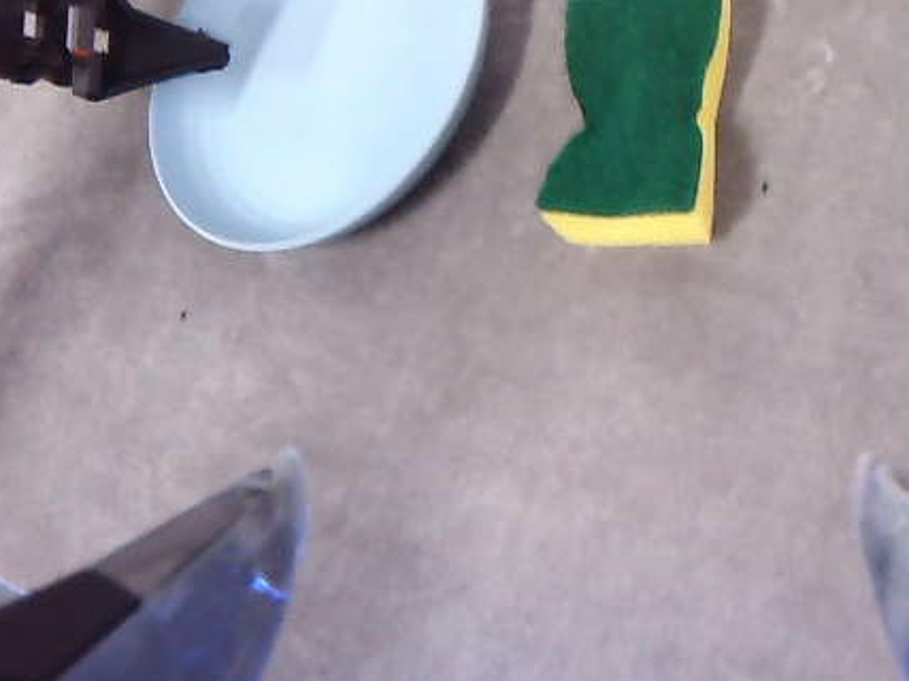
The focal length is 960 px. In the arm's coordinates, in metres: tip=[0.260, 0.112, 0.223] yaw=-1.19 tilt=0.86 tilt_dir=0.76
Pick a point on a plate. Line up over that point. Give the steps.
Plate: pixel (324, 54)
Going straight down, the gripper lands at: (840, 617)
Gap right in the picture ~ -0.224 m
Gap up in the picture ~ 0.274 m
Picture right, in the arm's axes = (cos(yaw), sin(yaw)) = (cos(-1.19), sin(-1.19)) = (0.372, -0.928)
Picture up, in the arm's axes = (-sin(yaw), cos(yaw)) = (0.928, 0.372)
Move = gap right * picture right + gap up * picture up = -0.224 * (0.372, -0.928) + 0.274 * (0.928, 0.372) = (0.171, 0.310) m
New position = tip + move = (0.260, 0.112) + (0.171, 0.310) = (0.431, 0.422) m
Length of the move = sqrt(0.171**2 + 0.310**2) = 0.354 m
Lined up already (within 0.02 m)? 0.354 >= 0.02, so no
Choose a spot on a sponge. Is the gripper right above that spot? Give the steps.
Sponge: pixel (637, 109)
Going straight down, the gripper lands at: (840, 617)
Gap right in the picture ~ -0.050 m
Gap up in the picture ~ 0.180 m
Picture right, in the arm's axes = (cos(yaw), sin(yaw)) = (cos(-1.19), sin(-1.19)) = (0.372, -0.928)
Picture up, in the arm's axes = (-sin(yaw), cos(yaw)) = (0.928, 0.372)
Move = gap right * picture right + gap up * picture up = -0.050 * (0.372, -0.928) + 0.180 * (0.928, 0.372) = (0.148, 0.113) m
New position = tip + move = (0.260, 0.112) + (0.148, 0.113) = (0.408, 0.225) m
Length of the move = sqrt(0.148**2 + 0.113**2) = 0.186 m
Lined up (within 0.02 m)? 0.186 >= 0.02, so no
